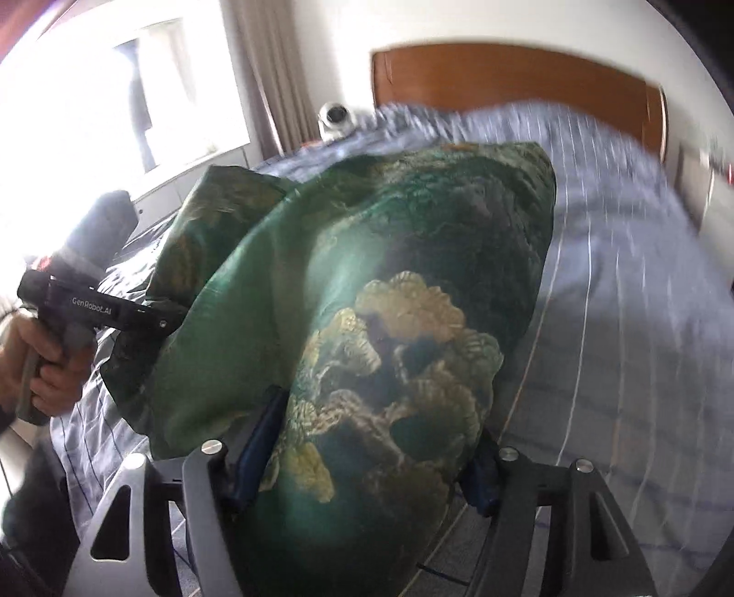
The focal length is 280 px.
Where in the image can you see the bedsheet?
(620, 299)

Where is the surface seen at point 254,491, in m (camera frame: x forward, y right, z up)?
(0.066, -0.032, -0.051)

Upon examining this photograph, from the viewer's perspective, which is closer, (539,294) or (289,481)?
(289,481)

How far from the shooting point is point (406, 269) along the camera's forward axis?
83 millimetres

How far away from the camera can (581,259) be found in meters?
0.32

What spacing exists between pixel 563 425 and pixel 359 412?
189mm

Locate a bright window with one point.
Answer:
(115, 92)

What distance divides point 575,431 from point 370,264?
0.661 feet

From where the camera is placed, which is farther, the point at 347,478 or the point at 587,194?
the point at 587,194

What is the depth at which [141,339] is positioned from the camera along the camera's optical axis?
0.433ft

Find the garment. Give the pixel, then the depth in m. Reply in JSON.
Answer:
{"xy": [390, 322], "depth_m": 0.078}

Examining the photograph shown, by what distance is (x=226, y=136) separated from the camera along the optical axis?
1713 mm

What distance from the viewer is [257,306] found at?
0.375ft

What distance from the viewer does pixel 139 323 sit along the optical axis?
5.19 inches

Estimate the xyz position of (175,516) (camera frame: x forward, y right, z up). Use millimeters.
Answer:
(140, -146, -156)

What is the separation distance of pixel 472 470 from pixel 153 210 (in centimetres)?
204.3

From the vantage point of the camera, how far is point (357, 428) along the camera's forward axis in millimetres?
69

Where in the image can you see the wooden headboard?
(505, 74)

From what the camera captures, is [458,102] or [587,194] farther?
[458,102]

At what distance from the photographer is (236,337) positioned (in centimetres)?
11.2
